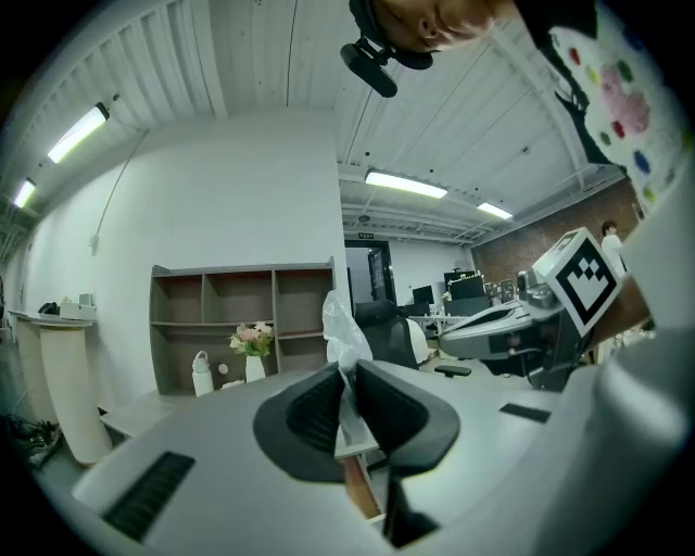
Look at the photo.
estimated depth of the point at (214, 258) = 0.674 m
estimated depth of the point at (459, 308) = 2.017 m
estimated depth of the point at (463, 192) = 2.317 m
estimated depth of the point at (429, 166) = 1.858 m
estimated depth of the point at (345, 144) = 1.563 m
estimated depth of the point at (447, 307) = 2.230 m
